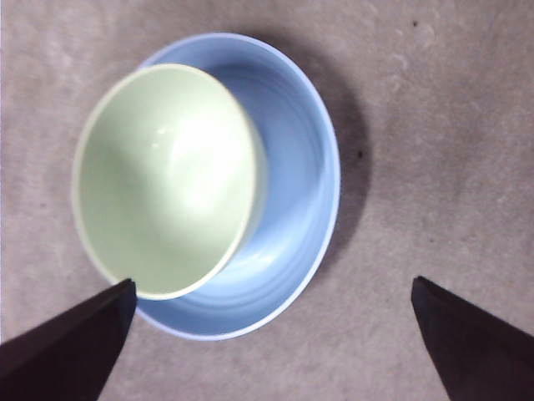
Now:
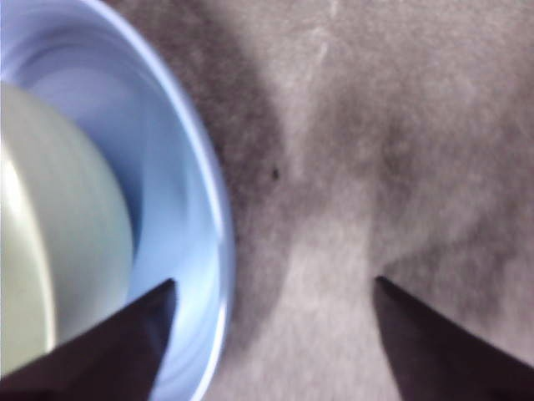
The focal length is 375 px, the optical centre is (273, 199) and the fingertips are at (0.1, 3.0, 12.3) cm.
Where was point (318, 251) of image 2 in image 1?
[385, 200]
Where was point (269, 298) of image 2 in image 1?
[347, 233]
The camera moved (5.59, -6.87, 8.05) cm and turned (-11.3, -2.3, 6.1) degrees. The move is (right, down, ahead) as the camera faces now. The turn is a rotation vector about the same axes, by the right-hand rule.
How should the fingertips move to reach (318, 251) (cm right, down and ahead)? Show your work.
Match in image 1: (385, 200)
Lens distortion: small
Without the rotation = (385, 200) rotated by (11.3, 2.3, -6.1) degrees = (400, 111)
Disparity in y = 111 - 251 = -140 px
Pixels from centre = 111 - 199 = -88 px
Depth = (focal length * move down - pixels from centre * move ahead) / disparity = (375 * (-6.87) - (-88) * 8.05) / (-140) = (-2576.25 - (-708.4)) / (-140) = -1867.85 / (-140) = 13.3 cm
Right of the camera = (x - centre x) * depth / focal length = (318 - 273) * 13.3 / 375 = 1.6 cm
Down from the camera = (y - centre y) * depth / focal length = (251 - 199) * 13.3 / 375 = 1.8 cm
Offset = (right, down, depth) - fingertips = (1.6, 1.8, 13.3) - (0.1, 3.0, 12.3) = (1.5, -1.2, 1.0) cm
Would the fingertips close on that exact spot? maybe
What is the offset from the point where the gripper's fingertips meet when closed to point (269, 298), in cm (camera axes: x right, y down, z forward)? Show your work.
Match in image 1: (347, 233)
Lens distortion: small
Without the rotation = (347, 233) rotated by (11.3, 2.3, -6.1) degrees = (362, 150)
Disparity in y = 150 - 298 = -148 px
Pixels from centre = 150 - 199 = -49 px
Depth = (focal length * move down - pixels from centre * move ahead) / disparity = (375 * (-6.87) - (-49) * 8.05) / (-148) = (-2576.25 - (-394.45)) / (-148) = -2181.8 / (-148) = 14.7 cm
Right of the camera = (x - centre x) * depth / focal length = (269 - 273) * 14.7 / 375 = -0.2 cm
Down from the camera = (y - centre y) * depth / focal length = (298 - 199) * 14.7 / 375 = 3.9 cm
Offset = (right, down, depth) - fingertips = (-0.2, 3.9, 14.7) - (0.1, 3.0, 12.3) = (-0.3, 0.9, 2.4) cm
Would the fingertips close on that exact spot? no
